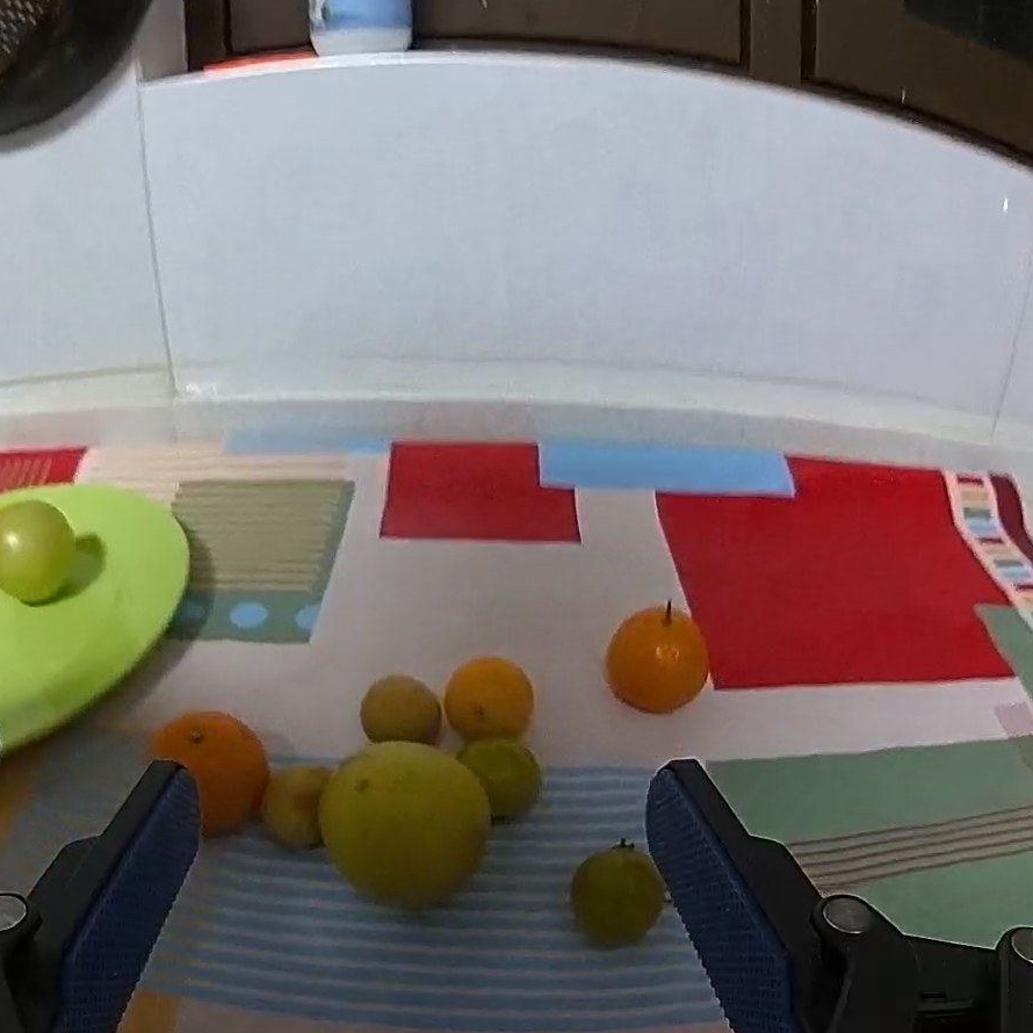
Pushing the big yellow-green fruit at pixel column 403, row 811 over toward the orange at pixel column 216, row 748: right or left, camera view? left
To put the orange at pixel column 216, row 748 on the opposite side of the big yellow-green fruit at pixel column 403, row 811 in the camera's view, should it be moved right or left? right
